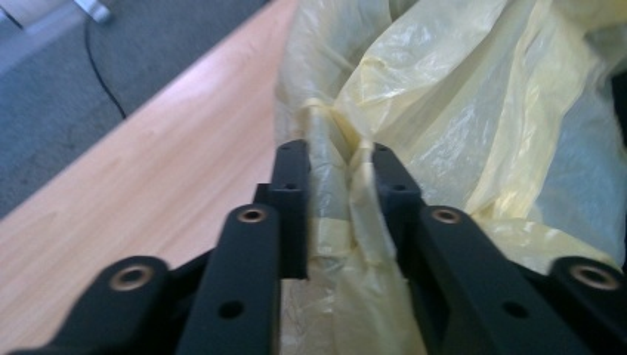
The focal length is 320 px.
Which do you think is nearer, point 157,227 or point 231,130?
point 157,227

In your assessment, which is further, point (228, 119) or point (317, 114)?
point (228, 119)

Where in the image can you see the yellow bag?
(444,111)

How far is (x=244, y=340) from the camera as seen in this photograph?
0.152 ft

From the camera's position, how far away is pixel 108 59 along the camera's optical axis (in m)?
1.246

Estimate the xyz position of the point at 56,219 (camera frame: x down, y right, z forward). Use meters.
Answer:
(0.049, -0.300, 0.372)

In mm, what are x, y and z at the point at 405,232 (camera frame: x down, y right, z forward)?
(15, 25, 86)

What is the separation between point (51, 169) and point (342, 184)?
1331mm

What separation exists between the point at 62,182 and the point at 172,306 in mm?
427

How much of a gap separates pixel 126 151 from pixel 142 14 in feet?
4.032

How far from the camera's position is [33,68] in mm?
1233

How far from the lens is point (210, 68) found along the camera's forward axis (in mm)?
446

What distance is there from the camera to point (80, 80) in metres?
1.212

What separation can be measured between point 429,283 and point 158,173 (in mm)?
383

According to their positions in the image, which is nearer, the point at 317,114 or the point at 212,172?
the point at 317,114

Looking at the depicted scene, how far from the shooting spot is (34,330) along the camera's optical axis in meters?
0.330

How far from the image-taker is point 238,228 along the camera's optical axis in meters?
0.073

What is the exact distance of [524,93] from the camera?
0.743 ft
